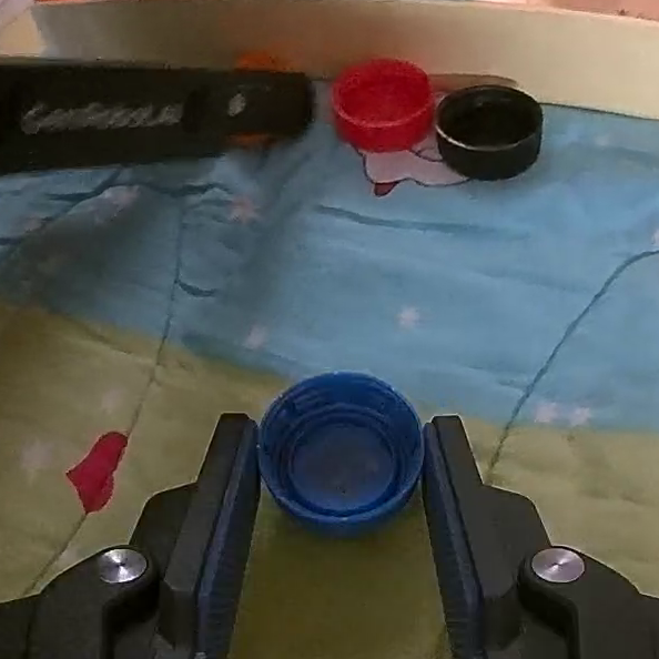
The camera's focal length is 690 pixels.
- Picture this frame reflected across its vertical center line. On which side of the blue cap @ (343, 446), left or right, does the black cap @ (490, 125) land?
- left
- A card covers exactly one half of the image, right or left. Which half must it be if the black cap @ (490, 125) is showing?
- left
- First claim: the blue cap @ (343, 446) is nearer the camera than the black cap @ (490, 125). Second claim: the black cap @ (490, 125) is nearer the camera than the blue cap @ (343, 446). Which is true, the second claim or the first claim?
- the first claim
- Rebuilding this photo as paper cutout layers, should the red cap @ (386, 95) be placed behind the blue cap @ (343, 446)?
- yes
